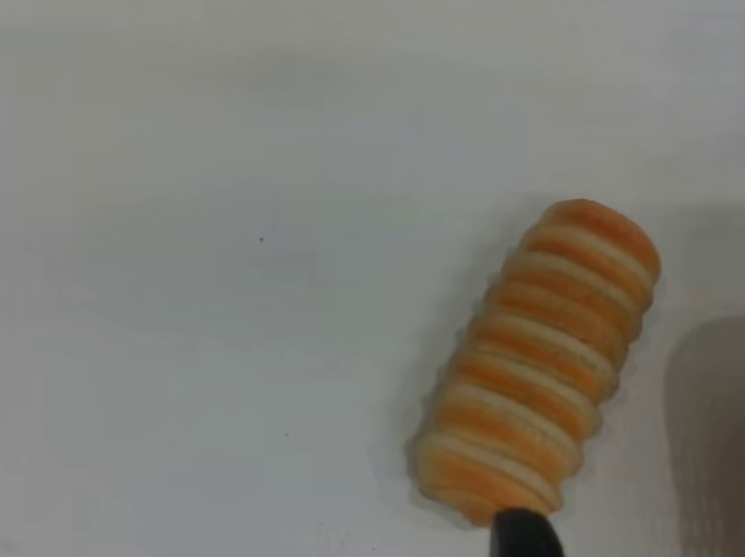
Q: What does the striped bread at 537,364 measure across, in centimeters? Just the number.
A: 5.4
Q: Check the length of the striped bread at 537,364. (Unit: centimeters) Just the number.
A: 11.8
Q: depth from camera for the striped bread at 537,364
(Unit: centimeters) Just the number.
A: 31.0
